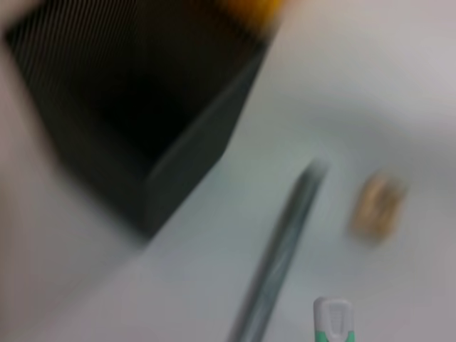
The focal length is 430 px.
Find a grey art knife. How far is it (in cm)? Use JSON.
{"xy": [279, 249], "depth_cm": 24.2}
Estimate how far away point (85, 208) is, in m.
0.24
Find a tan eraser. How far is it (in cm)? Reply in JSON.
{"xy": [376, 207], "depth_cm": 26.2}
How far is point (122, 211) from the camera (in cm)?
22.3
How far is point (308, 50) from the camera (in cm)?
30.0
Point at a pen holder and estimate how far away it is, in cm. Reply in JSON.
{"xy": [143, 106], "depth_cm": 26.2}
